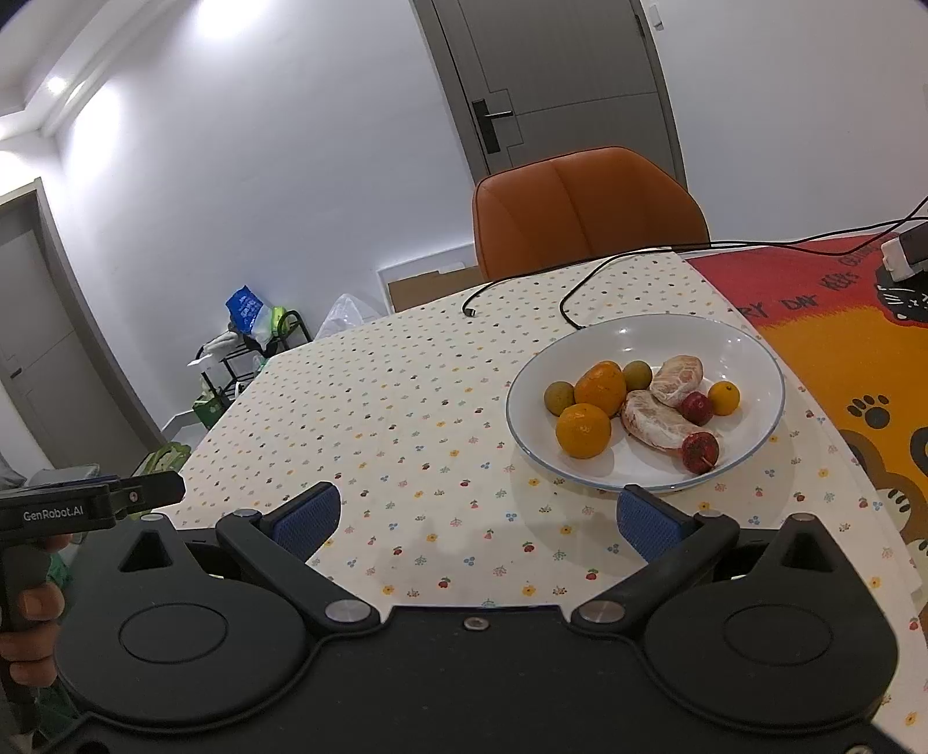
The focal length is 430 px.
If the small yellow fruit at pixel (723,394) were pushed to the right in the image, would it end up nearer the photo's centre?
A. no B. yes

A. no

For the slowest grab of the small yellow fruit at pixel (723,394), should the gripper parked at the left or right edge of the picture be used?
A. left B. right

A. left

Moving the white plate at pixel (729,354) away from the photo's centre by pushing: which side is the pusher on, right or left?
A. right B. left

B. left

